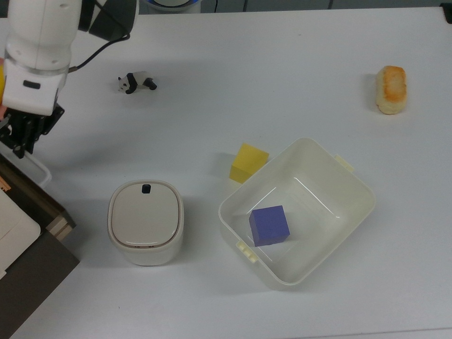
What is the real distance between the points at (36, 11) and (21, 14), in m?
0.024
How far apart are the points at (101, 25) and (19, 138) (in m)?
0.239
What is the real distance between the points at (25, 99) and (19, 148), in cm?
19.2
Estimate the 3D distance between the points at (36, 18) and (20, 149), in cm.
28.8
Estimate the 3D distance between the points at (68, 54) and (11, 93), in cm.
9.5
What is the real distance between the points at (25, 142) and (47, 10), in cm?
28.1
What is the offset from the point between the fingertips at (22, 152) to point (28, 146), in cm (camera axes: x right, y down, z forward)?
1.2, -1.0, -0.8
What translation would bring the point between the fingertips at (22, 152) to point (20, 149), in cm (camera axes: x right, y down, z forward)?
0.8, -0.4, -2.7
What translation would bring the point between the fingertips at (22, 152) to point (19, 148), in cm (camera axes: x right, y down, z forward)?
0.7, -0.5, -3.2
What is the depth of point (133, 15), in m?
0.626
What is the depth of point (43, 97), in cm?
57.0
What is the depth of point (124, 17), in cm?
61.4
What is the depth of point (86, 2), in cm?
59.0
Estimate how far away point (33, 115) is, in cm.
63.9
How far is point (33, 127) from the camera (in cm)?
71.0
